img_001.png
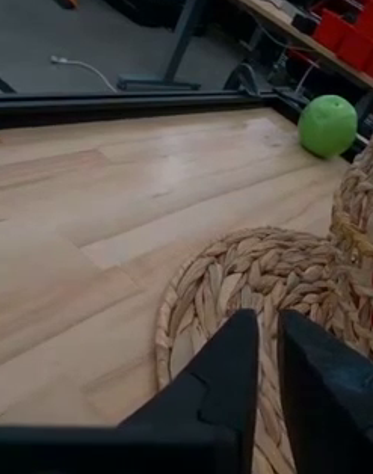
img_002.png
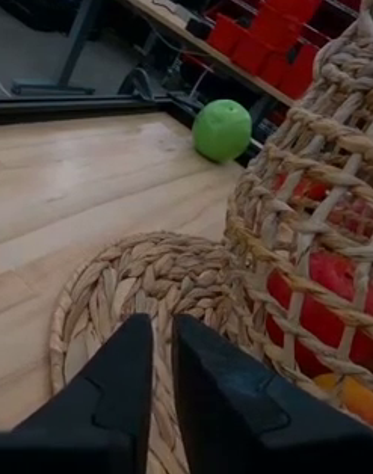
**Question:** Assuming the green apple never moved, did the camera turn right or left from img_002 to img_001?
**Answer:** Left

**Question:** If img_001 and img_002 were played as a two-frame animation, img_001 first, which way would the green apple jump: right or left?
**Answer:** Left

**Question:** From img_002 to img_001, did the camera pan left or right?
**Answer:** Left

